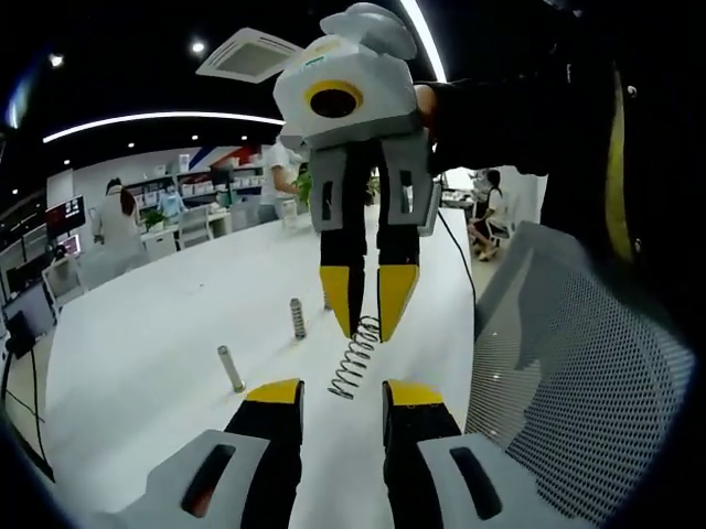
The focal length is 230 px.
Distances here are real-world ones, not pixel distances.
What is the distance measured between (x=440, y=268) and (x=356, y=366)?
368 millimetres

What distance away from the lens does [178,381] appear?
0.703 feet

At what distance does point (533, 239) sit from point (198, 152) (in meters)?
6.395

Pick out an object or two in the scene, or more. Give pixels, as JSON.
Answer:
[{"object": "spring", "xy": [353, 358]}]

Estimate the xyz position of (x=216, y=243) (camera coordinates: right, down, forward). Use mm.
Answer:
(-642, -144, 1011)

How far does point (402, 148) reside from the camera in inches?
4.90

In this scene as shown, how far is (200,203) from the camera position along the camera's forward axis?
4.443 m

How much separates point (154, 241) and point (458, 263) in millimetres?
2997

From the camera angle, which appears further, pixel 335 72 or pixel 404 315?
pixel 404 315

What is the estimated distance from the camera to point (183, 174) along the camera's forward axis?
157.51 inches

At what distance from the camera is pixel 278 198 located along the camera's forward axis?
160.3 cm

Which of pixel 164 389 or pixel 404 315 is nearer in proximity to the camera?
pixel 164 389

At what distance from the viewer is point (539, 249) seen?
24.3cm

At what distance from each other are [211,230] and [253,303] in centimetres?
277.1

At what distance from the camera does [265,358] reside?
27.1 centimetres

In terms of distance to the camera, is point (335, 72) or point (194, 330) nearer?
point (335, 72)

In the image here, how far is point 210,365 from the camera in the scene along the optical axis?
253 millimetres

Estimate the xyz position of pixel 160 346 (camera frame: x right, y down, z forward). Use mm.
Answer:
(-306, 121, 276)
